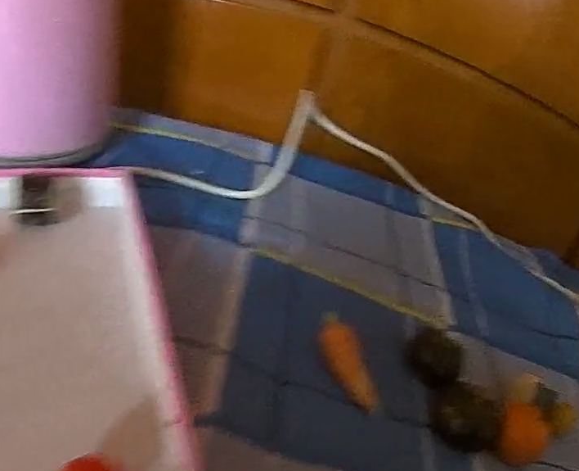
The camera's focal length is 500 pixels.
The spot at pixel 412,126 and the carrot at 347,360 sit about 34 centimetres from each other.
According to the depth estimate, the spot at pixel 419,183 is 58 centimetres from the camera.
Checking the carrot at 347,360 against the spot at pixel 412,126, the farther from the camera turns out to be the spot at pixel 412,126.
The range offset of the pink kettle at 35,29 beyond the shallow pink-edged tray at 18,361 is 10 centimetres.
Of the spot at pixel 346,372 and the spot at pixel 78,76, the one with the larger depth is the spot at pixel 78,76.
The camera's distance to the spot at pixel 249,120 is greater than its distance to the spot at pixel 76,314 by 29 centimetres.
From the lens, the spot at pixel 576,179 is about 56 centimetres away.
